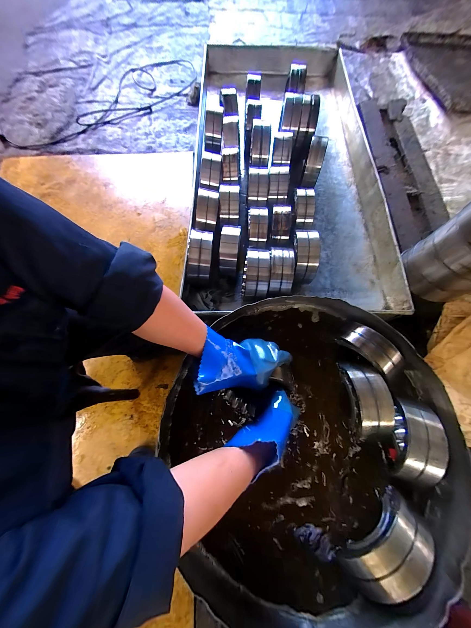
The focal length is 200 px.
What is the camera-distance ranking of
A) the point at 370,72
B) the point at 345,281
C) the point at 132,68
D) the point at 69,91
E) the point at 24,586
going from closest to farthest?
1. the point at 24,586
2. the point at 345,281
3. the point at 370,72
4. the point at 69,91
5. the point at 132,68

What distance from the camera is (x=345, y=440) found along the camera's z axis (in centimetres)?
41.1

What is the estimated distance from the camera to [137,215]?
3.008 feet

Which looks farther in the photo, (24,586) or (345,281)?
(345,281)

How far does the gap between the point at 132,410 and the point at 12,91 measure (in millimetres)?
2049

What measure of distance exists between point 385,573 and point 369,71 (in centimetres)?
188.1

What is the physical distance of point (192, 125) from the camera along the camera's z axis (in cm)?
111.0

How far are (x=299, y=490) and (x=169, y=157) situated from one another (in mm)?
1419

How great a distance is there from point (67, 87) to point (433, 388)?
2.238 meters

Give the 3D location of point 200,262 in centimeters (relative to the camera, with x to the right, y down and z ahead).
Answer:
(-10.5, -15.4, 59.7)

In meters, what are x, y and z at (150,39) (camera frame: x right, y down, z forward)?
(-0.636, -2.053, 1.487)

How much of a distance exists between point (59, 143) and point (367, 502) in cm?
182.6

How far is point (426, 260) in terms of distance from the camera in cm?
56.1

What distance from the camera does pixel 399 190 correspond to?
2.604 ft

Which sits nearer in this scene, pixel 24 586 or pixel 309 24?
pixel 24 586

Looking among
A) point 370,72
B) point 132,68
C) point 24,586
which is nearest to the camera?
point 24,586

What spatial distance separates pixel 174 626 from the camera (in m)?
0.508

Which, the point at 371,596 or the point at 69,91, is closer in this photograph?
the point at 371,596

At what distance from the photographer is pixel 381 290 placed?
0.673 metres

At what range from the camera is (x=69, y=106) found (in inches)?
45.67

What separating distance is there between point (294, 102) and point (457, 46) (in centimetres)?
118.7

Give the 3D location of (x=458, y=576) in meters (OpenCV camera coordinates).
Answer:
(0.344, 0.405, 0.307)

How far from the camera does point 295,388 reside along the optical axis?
43.4 cm
